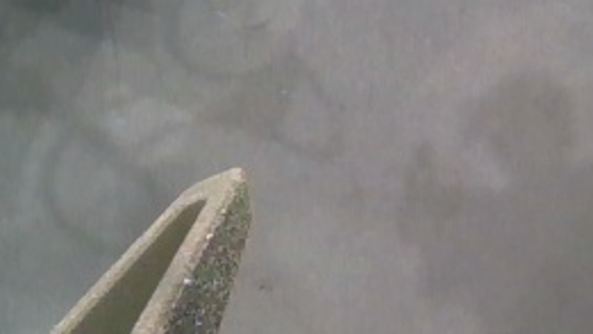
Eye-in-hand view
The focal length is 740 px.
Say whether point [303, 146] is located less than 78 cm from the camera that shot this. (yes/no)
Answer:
yes
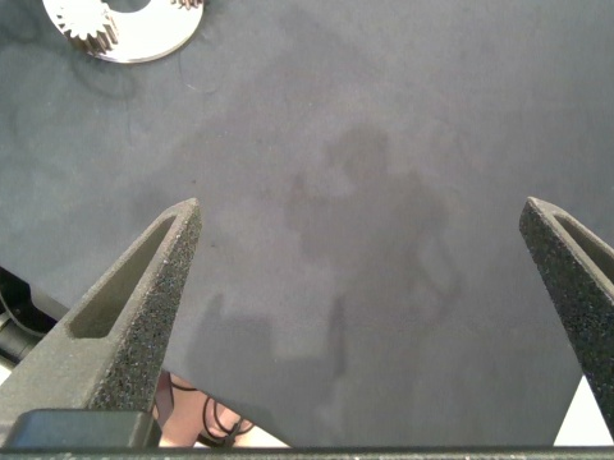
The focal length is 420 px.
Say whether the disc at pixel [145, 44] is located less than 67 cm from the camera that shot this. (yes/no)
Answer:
yes
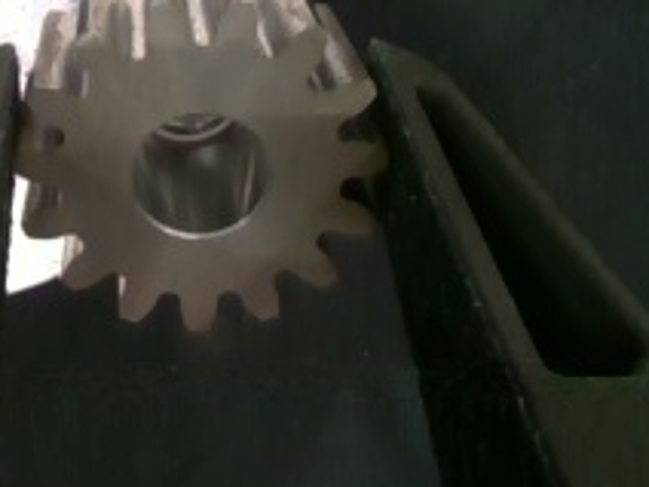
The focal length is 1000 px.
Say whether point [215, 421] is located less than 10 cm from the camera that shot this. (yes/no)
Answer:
no
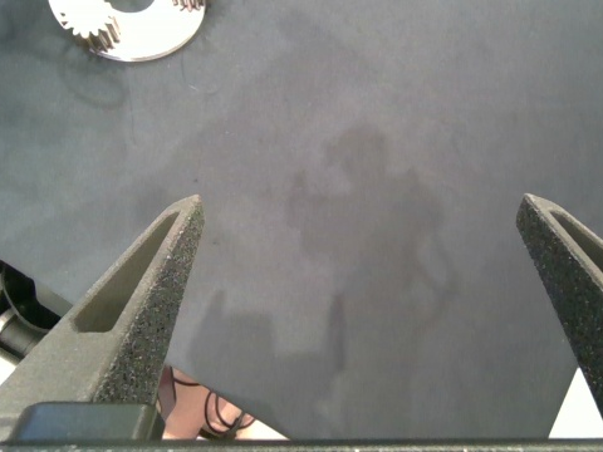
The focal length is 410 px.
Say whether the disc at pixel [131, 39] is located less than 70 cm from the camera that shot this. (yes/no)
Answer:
yes
